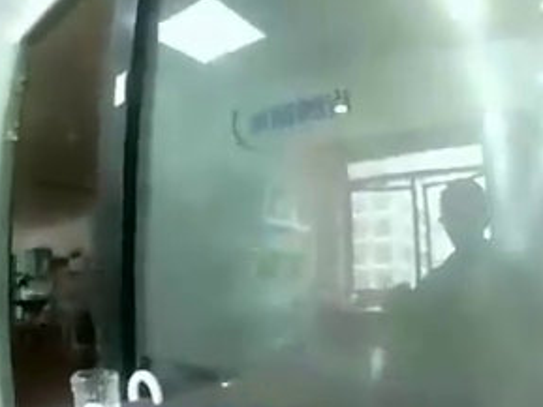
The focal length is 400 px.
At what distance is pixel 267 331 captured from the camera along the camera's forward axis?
65.0 centimetres

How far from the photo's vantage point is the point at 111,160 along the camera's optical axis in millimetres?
885

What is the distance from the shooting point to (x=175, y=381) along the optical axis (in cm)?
75.2

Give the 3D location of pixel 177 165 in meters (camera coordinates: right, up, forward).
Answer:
(-0.195, 0.082, 0.826)

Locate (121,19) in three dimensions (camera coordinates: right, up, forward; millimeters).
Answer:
(-394, 535, 980)

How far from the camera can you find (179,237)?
79.5cm

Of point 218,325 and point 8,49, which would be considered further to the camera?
point 8,49

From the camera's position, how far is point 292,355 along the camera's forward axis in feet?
2.02

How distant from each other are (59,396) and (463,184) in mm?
1696

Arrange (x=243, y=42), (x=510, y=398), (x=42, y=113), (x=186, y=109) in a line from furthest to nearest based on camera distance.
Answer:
(x=42, y=113) > (x=186, y=109) > (x=243, y=42) > (x=510, y=398)

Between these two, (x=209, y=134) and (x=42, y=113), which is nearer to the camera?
(x=209, y=134)

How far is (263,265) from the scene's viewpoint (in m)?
0.67

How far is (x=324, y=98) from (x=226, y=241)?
309mm

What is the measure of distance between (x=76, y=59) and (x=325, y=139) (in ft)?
3.75

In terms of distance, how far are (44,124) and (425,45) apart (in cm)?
139.3

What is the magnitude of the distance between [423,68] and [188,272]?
0.57m

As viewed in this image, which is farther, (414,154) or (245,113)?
(245,113)

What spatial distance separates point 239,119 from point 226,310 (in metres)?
0.36

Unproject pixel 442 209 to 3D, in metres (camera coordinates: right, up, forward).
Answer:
(0.239, 0.000, 0.524)

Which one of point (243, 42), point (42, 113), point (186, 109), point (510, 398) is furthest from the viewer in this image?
point (42, 113)

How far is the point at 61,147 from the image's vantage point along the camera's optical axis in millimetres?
1305

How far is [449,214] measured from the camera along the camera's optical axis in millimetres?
517

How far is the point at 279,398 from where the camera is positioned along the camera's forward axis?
0.62 meters
